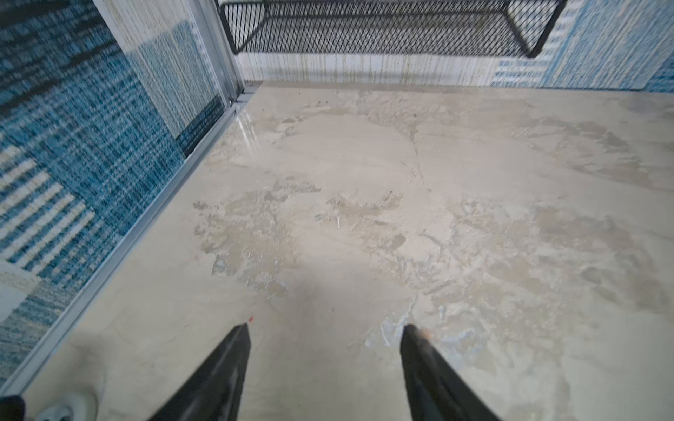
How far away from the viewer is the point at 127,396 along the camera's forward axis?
0.501 feet

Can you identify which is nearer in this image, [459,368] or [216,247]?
[459,368]

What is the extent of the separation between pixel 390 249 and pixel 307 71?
0.338 meters

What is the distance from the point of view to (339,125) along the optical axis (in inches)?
12.68

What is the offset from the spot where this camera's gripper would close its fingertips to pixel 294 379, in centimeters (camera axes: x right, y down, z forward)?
(-1.8, 5.4, 5.7)

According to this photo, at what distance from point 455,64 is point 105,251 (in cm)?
52.7

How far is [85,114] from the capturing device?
9.48 inches

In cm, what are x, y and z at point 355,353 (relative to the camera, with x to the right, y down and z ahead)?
(2.1, 9.3, 15.7)

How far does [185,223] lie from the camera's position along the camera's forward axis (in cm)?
23.7

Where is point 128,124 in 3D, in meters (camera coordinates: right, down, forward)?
(-0.236, -0.089, 0.285)

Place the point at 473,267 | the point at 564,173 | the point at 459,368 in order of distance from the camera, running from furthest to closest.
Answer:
1. the point at 564,173
2. the point at 473,267
3. the point at 459,368

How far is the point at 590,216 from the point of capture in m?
0.207

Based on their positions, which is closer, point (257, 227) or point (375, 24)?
point (257, 227)

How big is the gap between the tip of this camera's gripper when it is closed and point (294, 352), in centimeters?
8.2

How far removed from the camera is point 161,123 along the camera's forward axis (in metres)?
0.329

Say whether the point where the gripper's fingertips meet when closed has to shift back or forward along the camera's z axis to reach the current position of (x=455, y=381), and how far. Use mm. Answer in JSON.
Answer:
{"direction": "back", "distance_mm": 30}

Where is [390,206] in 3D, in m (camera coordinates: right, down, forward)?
(0.064, 0.002, 0.230)

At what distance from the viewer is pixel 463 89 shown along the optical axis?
0.352 meters

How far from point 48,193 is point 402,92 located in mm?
432

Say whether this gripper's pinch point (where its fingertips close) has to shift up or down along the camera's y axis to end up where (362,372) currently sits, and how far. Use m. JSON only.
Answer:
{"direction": "down", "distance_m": 0.050}

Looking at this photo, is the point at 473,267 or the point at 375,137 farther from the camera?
the point at 375,137

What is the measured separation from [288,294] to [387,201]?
4.85 inches

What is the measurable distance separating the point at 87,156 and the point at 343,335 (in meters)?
0.305

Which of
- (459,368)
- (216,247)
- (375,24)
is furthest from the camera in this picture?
(375,24)

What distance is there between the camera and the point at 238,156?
0.972 ft

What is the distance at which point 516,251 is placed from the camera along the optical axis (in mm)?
192

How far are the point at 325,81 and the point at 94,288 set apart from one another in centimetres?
40.9
